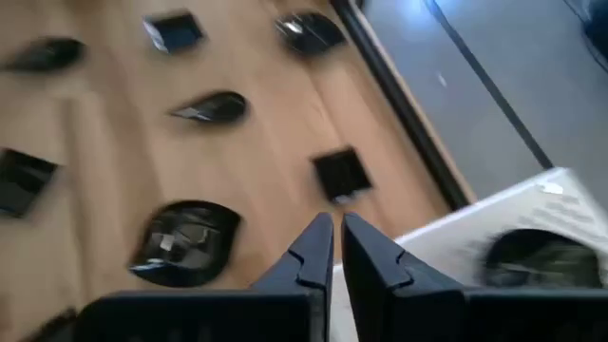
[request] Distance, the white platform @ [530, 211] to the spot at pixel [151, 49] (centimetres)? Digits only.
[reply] 46.8
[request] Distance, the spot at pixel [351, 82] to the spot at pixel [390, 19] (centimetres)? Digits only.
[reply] 173.2
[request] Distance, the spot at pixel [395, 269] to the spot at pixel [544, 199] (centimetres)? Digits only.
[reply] 23.2
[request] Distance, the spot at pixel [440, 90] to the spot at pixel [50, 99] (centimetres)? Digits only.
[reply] 175.7
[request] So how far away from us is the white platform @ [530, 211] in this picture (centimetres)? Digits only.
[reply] 22.6
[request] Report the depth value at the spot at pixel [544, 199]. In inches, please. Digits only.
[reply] 9.1
